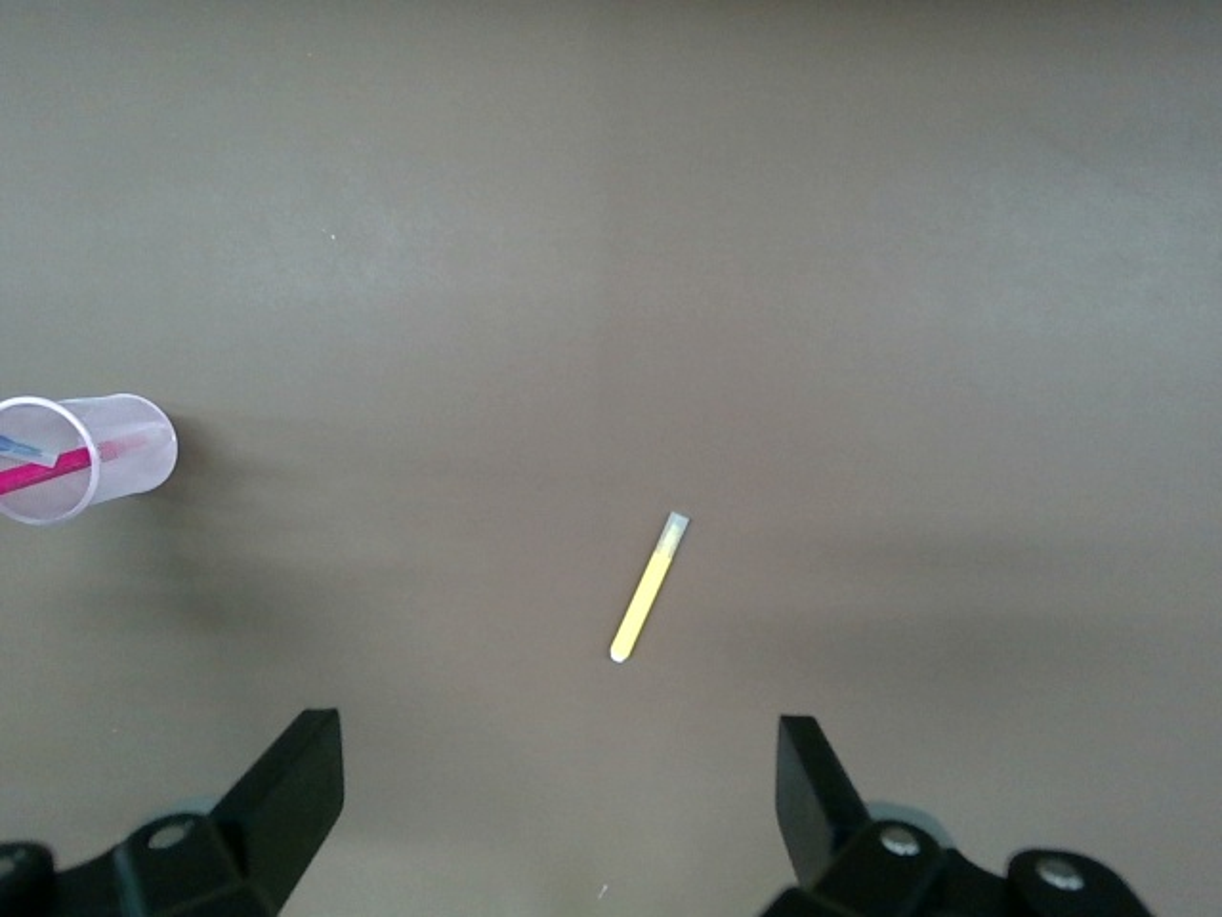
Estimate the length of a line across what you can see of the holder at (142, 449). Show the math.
Physical size ≈ 8.0 cm
Edges: (86, 397), (90, 504)
Apparent size = √((90 − 86)² + (504 − 397)²) = 107 px
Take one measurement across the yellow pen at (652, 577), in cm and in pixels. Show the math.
Physical size ≈ 13.6 cm
Edges: (615, 662), (681, 514)
Apparent size = √((681 − 615)² + (662 − 514)²) = 162 px
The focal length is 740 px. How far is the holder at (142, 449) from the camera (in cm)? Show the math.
Distance = focal length × physical size / apparent size = 740 × 8.0 / 107 = 55.3 cm
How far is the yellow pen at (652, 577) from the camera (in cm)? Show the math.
Distance = focal length × physical size / apparent size = 740 × 13.6 / 162 = 62.1 cm
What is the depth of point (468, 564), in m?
0.612
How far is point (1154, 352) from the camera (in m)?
0.567
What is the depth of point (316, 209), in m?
0.575
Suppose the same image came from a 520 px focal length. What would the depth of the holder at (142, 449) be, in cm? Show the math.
Distance = focal length × physical size / apparent size = 520 × 8.0 / 107 = 38.9 cm
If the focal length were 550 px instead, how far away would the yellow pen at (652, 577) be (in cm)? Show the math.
Distance = focal length × physical size / apparent size = 550 × 13.6 / 162 = 46.2 cm
